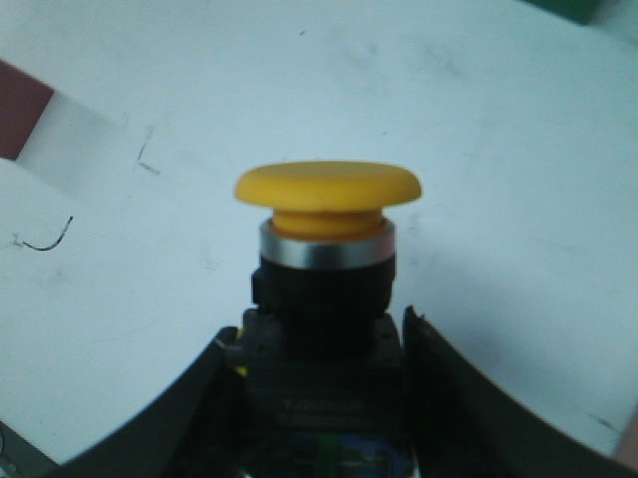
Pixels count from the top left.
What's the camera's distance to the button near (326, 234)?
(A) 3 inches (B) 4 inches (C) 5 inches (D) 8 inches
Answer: (B)
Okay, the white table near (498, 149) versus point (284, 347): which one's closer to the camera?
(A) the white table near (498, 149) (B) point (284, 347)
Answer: (B)
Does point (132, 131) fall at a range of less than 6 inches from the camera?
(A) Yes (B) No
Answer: (B)
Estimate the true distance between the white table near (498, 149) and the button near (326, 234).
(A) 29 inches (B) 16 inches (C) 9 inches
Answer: (C)
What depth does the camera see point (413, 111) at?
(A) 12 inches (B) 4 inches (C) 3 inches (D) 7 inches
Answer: (A)
